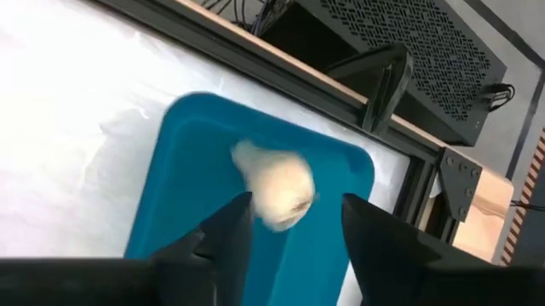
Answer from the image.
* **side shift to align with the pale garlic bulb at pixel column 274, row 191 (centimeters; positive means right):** -1.0
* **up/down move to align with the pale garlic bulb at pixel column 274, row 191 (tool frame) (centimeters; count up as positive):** -2.6
